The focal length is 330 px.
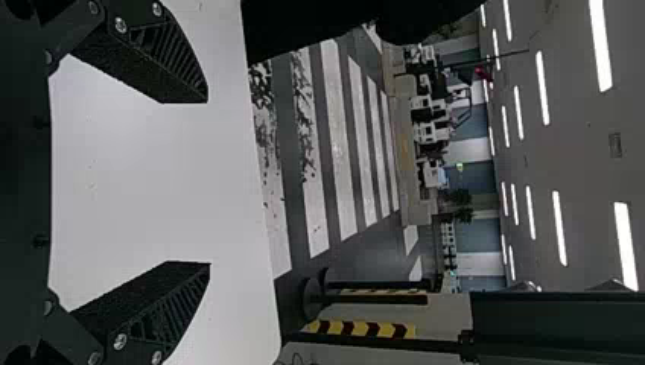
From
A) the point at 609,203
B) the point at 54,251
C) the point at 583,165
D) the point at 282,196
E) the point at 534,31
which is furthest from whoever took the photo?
the point at 534,31

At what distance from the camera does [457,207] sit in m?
12.292

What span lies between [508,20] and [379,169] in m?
5.189

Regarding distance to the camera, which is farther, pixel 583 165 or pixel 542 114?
pixel 542 114

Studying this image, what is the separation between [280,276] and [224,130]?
1.718 meters

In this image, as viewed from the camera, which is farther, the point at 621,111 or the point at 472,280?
the point at 472,280

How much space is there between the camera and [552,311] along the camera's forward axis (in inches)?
53.93

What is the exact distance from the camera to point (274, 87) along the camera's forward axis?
2.405 metres

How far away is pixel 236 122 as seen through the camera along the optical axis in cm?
71.4

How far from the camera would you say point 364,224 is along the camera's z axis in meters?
4.163

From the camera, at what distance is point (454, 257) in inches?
506.75

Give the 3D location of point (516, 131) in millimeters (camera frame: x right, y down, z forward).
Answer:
(4737, -1245, 8245)

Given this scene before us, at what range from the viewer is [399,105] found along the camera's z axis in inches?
280.05

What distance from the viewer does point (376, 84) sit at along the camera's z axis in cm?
568.6

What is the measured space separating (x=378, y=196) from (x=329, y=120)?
1910 mm

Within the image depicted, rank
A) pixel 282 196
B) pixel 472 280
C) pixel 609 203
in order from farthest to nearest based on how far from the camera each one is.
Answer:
1. pixel 472 280
2. pixel 609 203
3. pixel 282 196

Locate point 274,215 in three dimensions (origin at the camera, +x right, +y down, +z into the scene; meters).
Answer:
(-0.357, 0.230, 2.228)

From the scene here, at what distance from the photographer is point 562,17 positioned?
14.611 feet

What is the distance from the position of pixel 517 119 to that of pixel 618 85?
198.73 inches

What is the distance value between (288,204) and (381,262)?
269.9cm

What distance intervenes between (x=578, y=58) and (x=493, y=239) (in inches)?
376.02

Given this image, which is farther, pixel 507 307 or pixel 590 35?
pixel 590 35

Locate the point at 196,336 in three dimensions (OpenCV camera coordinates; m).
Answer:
(-0.220, 0.262, 0.552)
